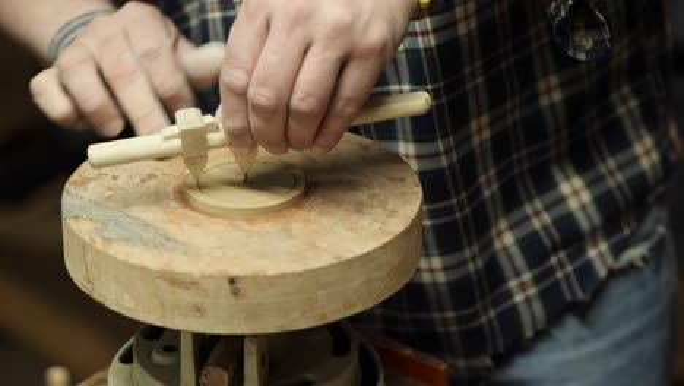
### camera to the wooden dowel distance pls
1: 0.30 meters
2: 0.14 meters
3: 1.25 meters
4: 0.61 meters
3

### What distance separates the clay disc at pixel (246, 252) from the camera?
1: 1.16 meters
2: 0.83 meters
1

### Can you tell how far the surface at (238, 110) is from the camera?
1: 1.22 meters
2: 1.71 meters
1

### How far does the camera sit from the surface at (257, 54)?
1: 2.04 meters
2: 0.43 meters
3: 1.21 meters
4: 0.72 meters
3

